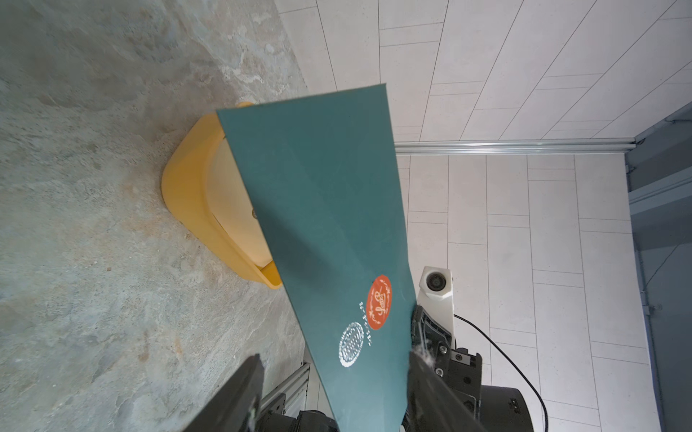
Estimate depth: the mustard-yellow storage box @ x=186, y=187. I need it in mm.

Estimated at 227 mm.

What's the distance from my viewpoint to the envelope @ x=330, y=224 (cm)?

11.0 cm from the camera.

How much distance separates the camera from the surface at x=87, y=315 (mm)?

Depth: 193 mm.

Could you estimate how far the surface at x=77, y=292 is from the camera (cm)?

About 18.6 cm.

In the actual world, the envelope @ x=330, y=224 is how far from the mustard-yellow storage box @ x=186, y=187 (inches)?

It comes to 7.3 in.

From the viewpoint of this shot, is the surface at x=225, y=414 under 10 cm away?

Yes

